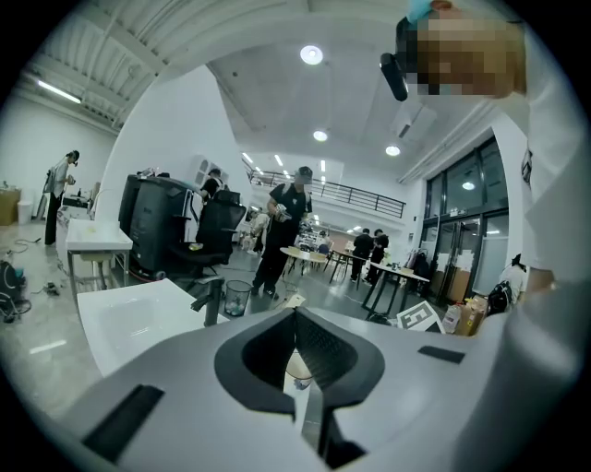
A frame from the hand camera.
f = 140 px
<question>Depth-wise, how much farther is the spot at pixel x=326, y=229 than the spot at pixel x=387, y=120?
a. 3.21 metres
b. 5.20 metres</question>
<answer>a.</answer>
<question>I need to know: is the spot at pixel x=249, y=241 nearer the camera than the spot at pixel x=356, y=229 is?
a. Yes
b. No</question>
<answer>a.</answer>
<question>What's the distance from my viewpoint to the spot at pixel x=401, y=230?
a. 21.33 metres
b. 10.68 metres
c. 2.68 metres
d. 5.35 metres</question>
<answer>d.</answer>
